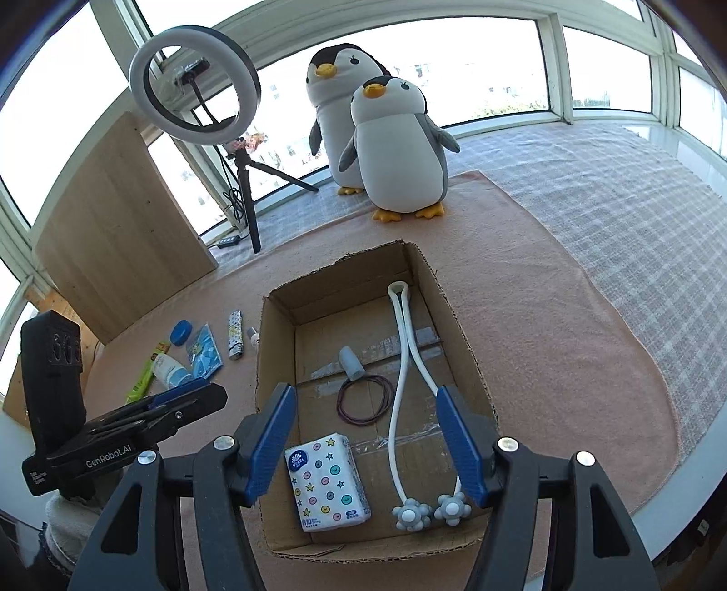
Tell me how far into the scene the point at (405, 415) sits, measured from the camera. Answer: Approx. 9.1in.
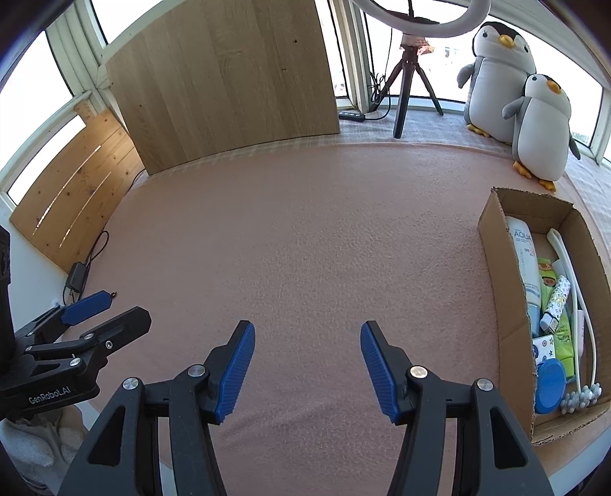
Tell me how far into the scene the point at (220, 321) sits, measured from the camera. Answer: Approx. 9.9in.
